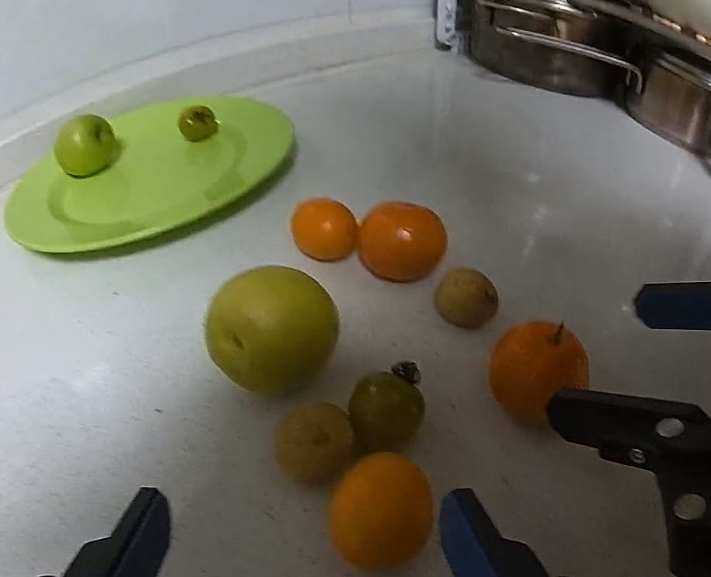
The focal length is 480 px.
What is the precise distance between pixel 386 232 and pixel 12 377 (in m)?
0.202

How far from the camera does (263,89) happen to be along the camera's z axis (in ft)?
1.520

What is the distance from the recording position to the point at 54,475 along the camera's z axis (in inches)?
6.19

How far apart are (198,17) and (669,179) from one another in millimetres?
462

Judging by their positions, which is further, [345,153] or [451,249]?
[345,153]

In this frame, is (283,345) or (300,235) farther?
(300,235)

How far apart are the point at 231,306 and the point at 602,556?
0.165m

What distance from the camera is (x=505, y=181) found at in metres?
0.321

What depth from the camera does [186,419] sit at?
18.0 centimetres

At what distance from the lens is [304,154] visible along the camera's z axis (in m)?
0.345

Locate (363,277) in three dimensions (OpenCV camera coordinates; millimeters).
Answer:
(4, -6, 243)

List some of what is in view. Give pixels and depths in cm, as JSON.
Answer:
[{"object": "green plate", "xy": [171, 210], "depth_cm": 27.9}, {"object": "green persimmon", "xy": [386, 410], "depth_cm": 15.8}, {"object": "green apple", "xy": [85, 144], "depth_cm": 31.0}, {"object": "small green fruit", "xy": [196, 123], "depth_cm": 34.6}, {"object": "large yellow-green pear", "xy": [272, 328], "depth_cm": 16.3}]

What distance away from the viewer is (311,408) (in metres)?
0.157

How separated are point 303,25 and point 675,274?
440mm

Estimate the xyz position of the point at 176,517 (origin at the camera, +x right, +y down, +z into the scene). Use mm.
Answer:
(-64, 82, 149)

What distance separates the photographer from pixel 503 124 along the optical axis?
40.1 centimetres

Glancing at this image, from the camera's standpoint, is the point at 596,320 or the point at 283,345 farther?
the point at 596,320

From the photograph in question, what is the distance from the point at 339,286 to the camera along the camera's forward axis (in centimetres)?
23.8
